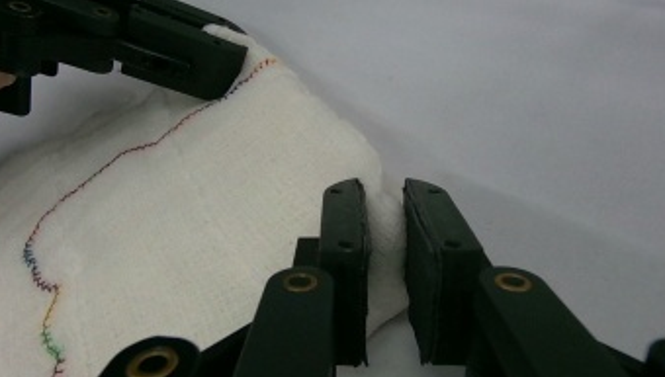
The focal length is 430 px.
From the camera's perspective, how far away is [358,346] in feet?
0.259

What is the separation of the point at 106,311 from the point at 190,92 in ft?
0.262

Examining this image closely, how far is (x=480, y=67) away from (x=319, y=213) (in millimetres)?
75

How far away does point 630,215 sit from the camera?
0.331 ft

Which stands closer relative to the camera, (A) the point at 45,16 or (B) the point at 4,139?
(A) the point at 45,16

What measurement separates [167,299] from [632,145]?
5.31 inches

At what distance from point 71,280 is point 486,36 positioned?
166 millimetres

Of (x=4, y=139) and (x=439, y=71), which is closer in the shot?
(x=439, y=71)

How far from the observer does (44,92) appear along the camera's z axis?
0.233m

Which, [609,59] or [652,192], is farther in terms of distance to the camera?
[609,59]

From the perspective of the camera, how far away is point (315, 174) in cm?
12.3

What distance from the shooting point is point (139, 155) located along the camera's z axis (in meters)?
0.173

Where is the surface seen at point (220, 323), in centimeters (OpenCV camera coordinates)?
(-2.9, 3.4, 10.9)

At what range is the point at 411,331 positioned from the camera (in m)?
0.093

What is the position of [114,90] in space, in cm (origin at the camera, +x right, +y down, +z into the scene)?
(-10.6, -4.7, 20.8)

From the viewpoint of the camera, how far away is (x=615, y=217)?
10.2 centimetres

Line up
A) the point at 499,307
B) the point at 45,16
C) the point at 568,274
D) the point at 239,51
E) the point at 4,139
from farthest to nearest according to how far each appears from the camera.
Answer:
the point at 4,139, the point at 239,51, the point at 45,16, the point at 568,274, the point at 499,307

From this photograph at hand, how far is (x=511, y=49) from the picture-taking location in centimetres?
13.8

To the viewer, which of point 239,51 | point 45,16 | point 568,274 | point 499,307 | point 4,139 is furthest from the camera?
point 4,139

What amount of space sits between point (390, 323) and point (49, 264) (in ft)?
0.447

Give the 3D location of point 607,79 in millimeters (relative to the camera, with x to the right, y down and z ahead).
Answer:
(80, -32, 121)

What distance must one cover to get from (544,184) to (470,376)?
0.060 m

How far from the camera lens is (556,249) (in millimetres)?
103
